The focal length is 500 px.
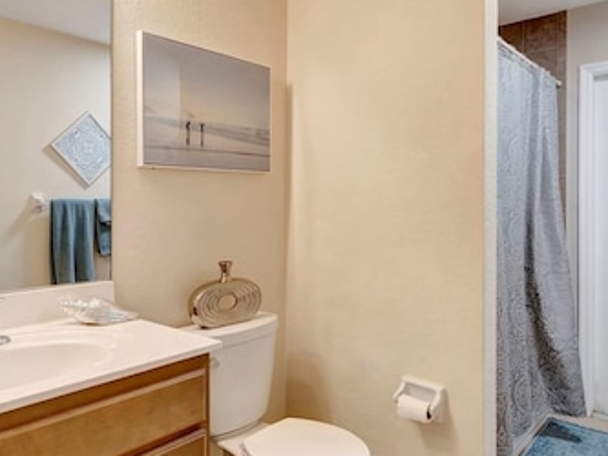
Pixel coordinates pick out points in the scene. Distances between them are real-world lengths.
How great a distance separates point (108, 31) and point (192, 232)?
2.40 ft

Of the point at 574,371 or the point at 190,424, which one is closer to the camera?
the point at 190,424

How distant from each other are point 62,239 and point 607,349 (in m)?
2.79

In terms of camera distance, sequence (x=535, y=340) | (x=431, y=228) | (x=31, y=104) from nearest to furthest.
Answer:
1. (x=31, y=104)
2. (x=431, y=228)
3. (x=535, y=340)

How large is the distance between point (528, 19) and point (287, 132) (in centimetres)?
181

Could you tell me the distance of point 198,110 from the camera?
1.78m

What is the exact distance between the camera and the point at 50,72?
1.43 m

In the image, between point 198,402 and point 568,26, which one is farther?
point 568,26

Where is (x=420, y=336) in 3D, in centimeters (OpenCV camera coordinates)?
(41, 38, 180)

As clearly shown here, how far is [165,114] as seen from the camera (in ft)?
5.51

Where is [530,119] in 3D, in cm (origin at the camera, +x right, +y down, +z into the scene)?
(108, -52, 233)

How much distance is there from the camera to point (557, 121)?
2766 millimetres

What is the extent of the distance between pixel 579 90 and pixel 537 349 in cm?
143

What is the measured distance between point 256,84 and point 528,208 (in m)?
1.38

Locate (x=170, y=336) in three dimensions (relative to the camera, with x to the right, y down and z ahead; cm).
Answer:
(-36, 29, 136)

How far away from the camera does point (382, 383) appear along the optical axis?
191 cm

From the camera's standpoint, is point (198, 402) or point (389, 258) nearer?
point (198, 402)

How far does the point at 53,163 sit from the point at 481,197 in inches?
52.2

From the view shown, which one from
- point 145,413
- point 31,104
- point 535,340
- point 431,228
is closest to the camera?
point 145,413

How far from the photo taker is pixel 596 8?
8.68 feet

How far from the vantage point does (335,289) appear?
2045 mm

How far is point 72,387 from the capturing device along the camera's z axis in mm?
1008

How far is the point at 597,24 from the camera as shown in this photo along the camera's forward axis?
2.64 metres
